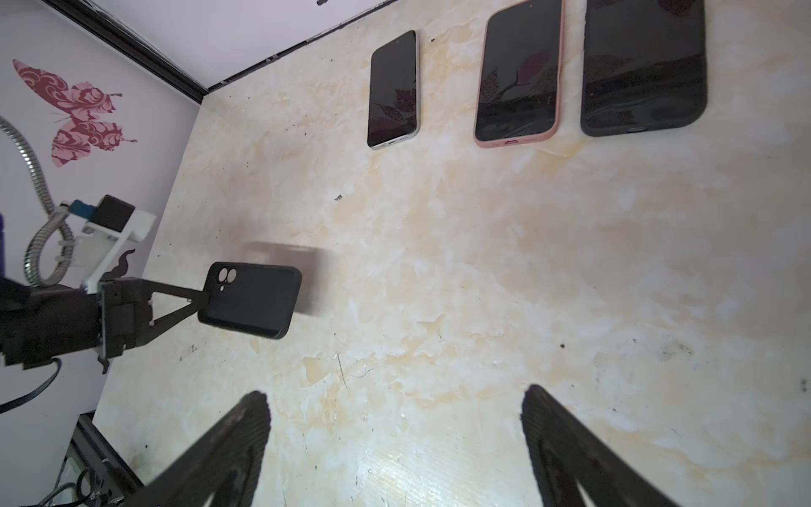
**Question:** Which side of the pink-cased phone near x=536, y=138 do I put my fingers on to slide it closer to the gripper, left or right, in the camera view?
**Answer:** right

**Question:** If a pointer landed on the black phone near x=395, y=58 when it was meant for the pink-cased phone near x=536, y=138, which direction would correct it, left or right?
**Answer:** right

**Question:** From the middle of the image, which direction, left or right, should a sideways sweep go so that it reaches the border having never met the dark phone case near x=251, y=307?
**Answer:** right

**Question:** Would the black phone near x=395, y=58 need a longer hook than the pink-cased phone near x=536, y=138 to pull it in to the camera?
**Answer:** yes

**Question:** If this image loads line by line from the bottom up, which of the pink-cased phone near x=536, y=138 or the black phone near x=395, y=58 appears on screen first?
**Answer:** the pink-cased phone

